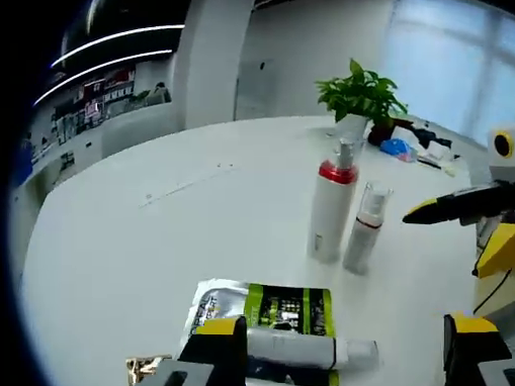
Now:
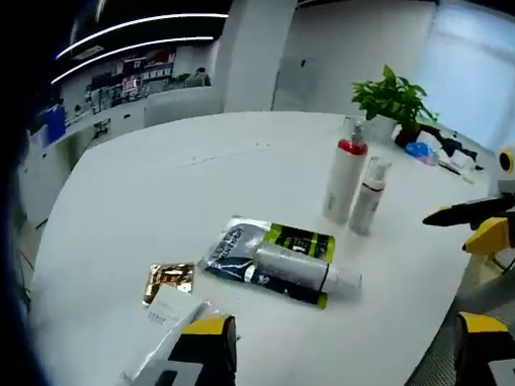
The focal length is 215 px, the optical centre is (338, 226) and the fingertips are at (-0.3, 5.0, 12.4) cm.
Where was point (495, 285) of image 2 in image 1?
[510, 312]
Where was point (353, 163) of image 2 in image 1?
[342, 193]
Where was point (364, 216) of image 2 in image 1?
[361, 256]
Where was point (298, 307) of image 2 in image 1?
out of view
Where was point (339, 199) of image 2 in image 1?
[327, 237]
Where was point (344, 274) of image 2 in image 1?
[354, 345]
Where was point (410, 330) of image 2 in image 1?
[433, 385]
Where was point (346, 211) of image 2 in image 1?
[337, 247]
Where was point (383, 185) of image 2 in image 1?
[382, 219]
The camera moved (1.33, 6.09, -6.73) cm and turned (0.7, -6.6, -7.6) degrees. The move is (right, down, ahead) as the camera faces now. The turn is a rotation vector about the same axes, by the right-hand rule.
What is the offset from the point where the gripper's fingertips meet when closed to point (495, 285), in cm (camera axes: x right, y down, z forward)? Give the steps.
Match in image 1: (510, 312)
Lens distortion: too large to triangulate
Depth by eye ≈ 23.0 cm
Right of the camera ≈ 21.7 cm
Down from the camera ≈ 8.1 cm
Offset = (right, down, depth) − fingertips = (21.7, 8.1, 23.0) − (-0.3, 5.0, 12.4) = (22.0, 3.1, 10.6) cm
Would the fingertips close on that exact spot? no
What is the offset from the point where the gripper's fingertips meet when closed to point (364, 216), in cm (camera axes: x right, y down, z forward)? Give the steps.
Match in image 1: (361, 256)
Lens distortion: small
Corrected for the turn = (361, 256) rotated by (-0.7, 6.6, 7.6) degrees = (382, 264)
Disparity in y = 264 − 216 = 48 px
Pixels from centre = 264 − 226 = 38 px
Depth = (focal length × move down − pixels from centre × move ahead) ÷ disparity = (215 × 6.09 − 38 × (-6.73)) ÷ 48 = (1309.35 − (-255.74)) ÷ 48 = 1565.09 ÷ 48 = 32.6 cm
Right of the camera = (x − centre x) × depth ÷ focal length = (364 − 338) × 32.6 ÷ 215 = 3.9 cm
Down from the camera = (y − centre y) × depth ÷ focal length = (216 − 226) × 32.6 ÷ 215 = -1.5 cm
Offset = (right, down, depth) − fingertips = (3.9, -1.5, 32.6) − (-0.3, 5.0, 12.4) = (4.2, -6.5, 20.2) cm
Would the fingertips close on that exact spot? no
